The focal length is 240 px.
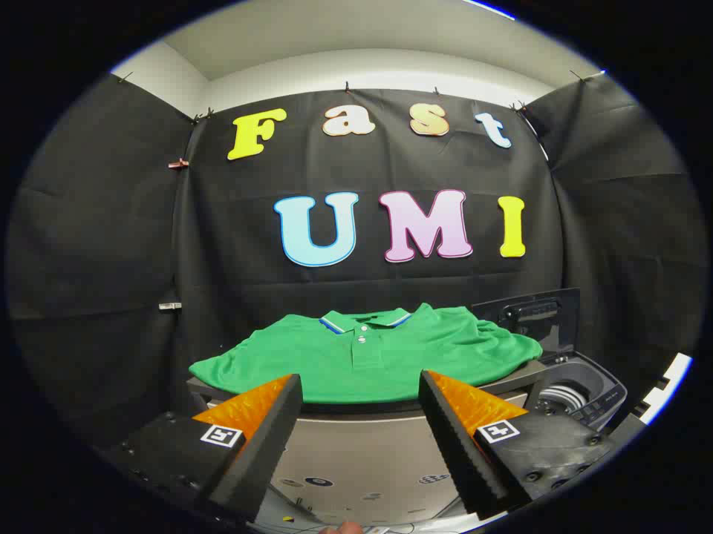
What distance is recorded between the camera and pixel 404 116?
89.6cm

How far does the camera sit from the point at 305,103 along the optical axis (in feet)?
2.892

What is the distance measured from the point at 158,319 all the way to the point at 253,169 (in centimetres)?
82.8

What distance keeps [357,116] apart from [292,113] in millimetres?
304

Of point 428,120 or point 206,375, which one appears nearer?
point 206,375

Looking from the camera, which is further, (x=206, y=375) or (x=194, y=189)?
(x=194, y=189)

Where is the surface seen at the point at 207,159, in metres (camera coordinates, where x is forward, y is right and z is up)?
(0.864, -0.685, 0.577)

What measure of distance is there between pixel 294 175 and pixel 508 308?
2.941ft

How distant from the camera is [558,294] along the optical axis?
0.461m

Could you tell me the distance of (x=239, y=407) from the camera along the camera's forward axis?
0.294ft

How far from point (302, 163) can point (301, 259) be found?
0.452 meters

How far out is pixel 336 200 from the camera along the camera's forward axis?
898mm

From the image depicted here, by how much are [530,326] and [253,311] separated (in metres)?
0.944

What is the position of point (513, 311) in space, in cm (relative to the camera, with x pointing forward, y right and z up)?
(47.8, 36.9, -11.7)

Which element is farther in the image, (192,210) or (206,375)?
(192,210)

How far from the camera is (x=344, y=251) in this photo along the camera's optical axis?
0.904 m

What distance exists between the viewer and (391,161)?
0.904 meters

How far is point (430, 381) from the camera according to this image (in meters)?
0.125

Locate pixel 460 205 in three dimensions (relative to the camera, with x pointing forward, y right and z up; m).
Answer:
(0.911, 0.425, 0.297)

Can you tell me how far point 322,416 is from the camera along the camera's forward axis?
0.659 feet

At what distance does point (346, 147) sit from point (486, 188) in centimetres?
63.3
